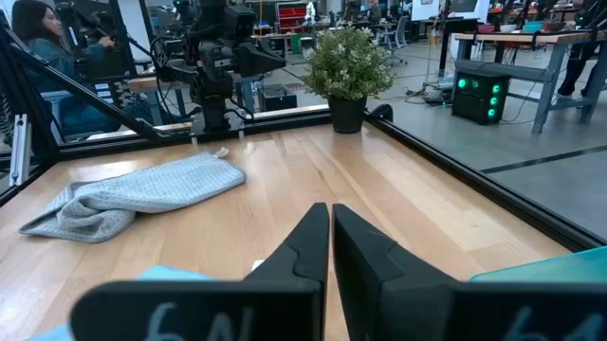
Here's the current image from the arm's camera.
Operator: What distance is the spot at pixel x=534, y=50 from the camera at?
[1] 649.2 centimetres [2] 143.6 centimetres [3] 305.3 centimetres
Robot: [3] 305.3 centimetres
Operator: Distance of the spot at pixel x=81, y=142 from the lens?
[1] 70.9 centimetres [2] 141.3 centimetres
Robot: [1] 70.9 centimetres
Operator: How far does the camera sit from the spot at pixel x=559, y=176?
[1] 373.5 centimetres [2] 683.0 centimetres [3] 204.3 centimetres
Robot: [3] 204.3 centimetres
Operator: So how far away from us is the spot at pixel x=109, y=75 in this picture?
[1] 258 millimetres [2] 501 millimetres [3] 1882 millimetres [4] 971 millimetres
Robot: [3] 1882 millimetres
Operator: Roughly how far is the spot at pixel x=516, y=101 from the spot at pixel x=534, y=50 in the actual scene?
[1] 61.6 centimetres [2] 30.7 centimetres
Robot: [1] 61.6 centimetres
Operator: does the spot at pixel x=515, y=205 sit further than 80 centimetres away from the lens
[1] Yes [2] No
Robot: [2] No
